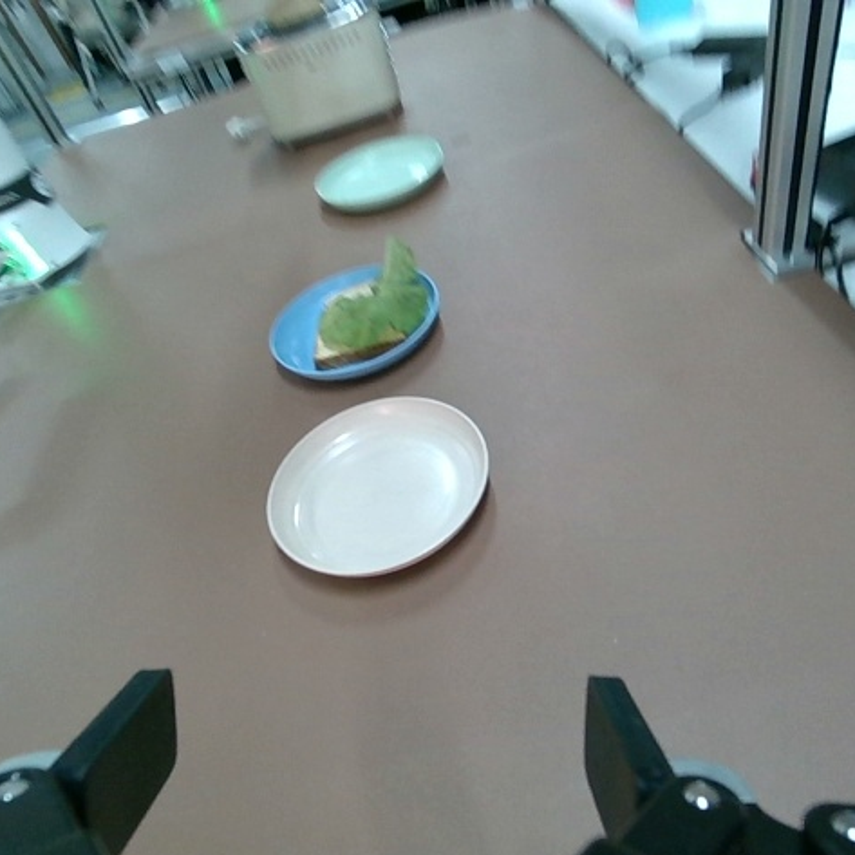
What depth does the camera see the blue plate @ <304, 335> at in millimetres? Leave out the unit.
806
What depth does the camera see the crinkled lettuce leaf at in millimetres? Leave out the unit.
771
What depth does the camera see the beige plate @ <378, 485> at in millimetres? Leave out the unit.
621
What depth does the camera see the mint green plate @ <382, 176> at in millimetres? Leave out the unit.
1073
